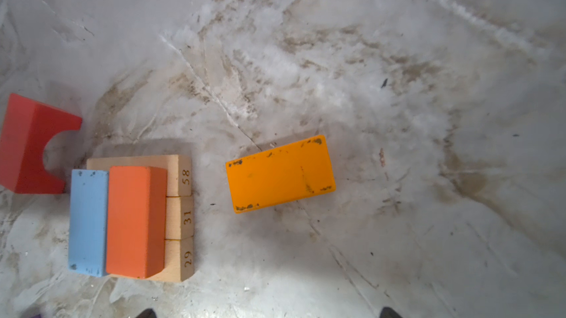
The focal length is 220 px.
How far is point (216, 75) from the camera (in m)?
0.147
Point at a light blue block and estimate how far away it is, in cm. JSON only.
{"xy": [90, 181], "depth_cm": 13.7}
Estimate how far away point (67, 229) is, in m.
0.180
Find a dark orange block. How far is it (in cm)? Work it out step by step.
Position in the image: (137, 205)
Edges: (134, 277), (138, 166)
Apparent size = √((138 − 134)² + (277 − 166)²) = 111 px
Actual size ≈ 6.0 cm
Distance from the camera = focal length × actual size ÷ apparent size = 220 × 6.0 ÷ 111 = 11.9 cm
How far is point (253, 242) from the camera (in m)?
0.140
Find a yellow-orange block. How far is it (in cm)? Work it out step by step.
Position in the image: (283, 174)
Edges: (229, 186), (330, 162)
Apparent size = √((330 − 229)² + (186 − 162)²) = 104 px
Actual size ≈ 5.7 cm
Distance from the camera = focal length × actual size ÷ apparent size = 220 × 5.7 ÷ 104 = 12.1 cm
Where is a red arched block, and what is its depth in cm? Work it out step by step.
Position in the image: (32, 122)
Edges: (23, 193), (46, 104)
Apparent size = √((46 − 23)² + (193 − 104)²) = 92 px
Actual size ≈ 6.1 cm
Distance from the camera = focal length × actual size ÷ apparent size = 220 × 6.1 ÷ 92 = 14.6 cm
